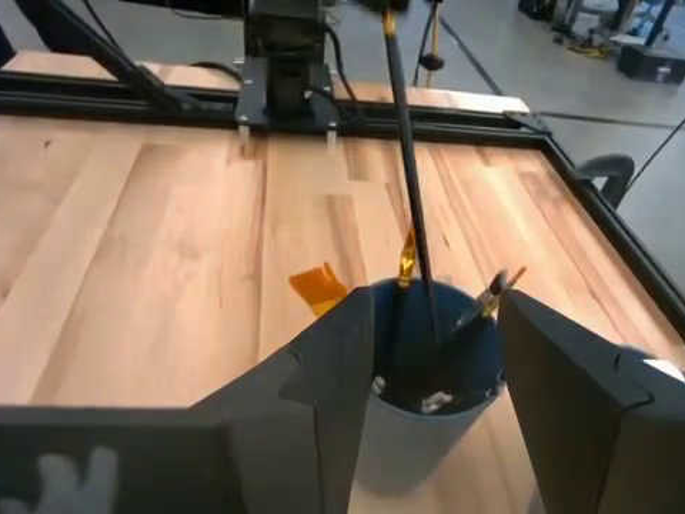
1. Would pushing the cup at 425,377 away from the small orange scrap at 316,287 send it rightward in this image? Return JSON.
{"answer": "yes"}
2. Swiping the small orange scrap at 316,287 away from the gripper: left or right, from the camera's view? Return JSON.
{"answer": "left"}
